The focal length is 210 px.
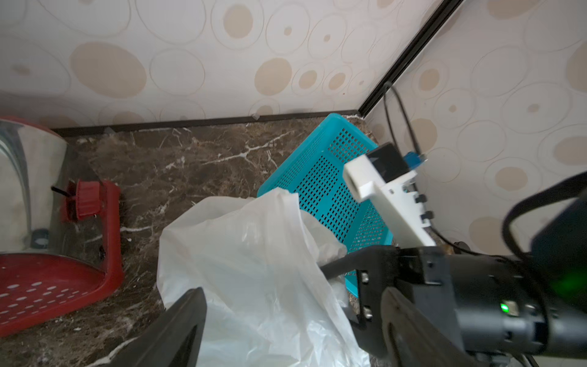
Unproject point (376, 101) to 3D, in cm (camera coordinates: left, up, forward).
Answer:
(-32.7, 29.0, 78.6)

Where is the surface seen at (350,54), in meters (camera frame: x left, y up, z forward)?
(-0.167, 0.341, 0.581)

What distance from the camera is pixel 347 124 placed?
0.548 meters

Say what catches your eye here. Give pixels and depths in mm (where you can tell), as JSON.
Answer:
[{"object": "red perforated tray", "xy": [48, 285], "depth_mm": 206}, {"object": "teal mesh basket", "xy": [320, 178]}, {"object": "loose film", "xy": [253, 254]}]

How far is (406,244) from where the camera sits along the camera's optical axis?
168mm

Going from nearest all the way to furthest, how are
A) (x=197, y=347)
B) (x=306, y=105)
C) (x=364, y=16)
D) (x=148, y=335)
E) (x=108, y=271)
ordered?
(x=148, y=335) → (x=197, y=347) → (x=108, y=271) → (x=364, y=16) → (x=306, y=105)

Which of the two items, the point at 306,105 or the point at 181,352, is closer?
the point at 181,352

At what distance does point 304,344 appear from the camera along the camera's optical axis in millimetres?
137

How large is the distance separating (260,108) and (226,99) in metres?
0.106

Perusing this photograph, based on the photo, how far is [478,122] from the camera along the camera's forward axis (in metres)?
0.558

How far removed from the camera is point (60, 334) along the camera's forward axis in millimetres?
277

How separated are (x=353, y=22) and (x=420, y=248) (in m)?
0.556

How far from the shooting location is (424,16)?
57.0 centimetres

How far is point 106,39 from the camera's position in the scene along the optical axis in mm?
334

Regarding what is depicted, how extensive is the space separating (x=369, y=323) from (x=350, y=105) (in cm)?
77.0

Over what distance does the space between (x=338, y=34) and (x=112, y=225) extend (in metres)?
0.601

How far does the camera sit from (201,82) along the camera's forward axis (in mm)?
467

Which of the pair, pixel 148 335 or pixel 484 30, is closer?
pixel 148 335
